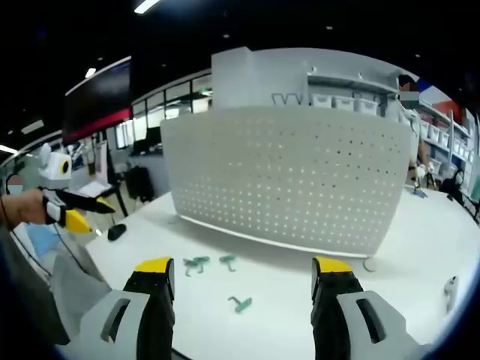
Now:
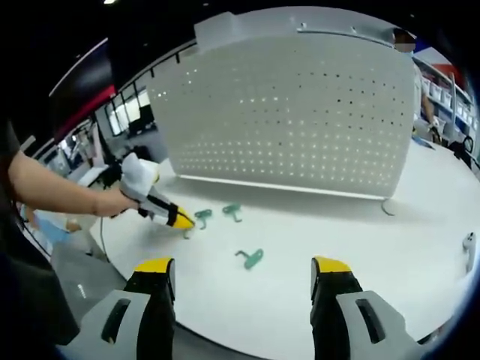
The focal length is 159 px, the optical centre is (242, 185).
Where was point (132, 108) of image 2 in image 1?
[139, 126]
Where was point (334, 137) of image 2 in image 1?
[329, 197]
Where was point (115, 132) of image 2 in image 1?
[120, 145]
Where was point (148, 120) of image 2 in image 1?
[153, 142]
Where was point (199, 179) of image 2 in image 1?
[198, 220]
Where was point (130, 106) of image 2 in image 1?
[138, 123]
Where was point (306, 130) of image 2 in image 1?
[303, 189]
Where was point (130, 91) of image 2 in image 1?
[141, 108]
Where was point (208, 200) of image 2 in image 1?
[205, 246]
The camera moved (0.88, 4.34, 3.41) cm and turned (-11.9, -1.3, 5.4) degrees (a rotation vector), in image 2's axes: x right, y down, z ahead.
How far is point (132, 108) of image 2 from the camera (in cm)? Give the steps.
In image 1: (139, 126)
Lens distortion: too large to triangulate
Estimated depth ≈ 377.7 cm
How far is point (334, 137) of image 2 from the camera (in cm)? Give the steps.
In image 1: (329, 197)
Lens distortion: too large to triangulate
Estimated depth ≈ 28.1 cm
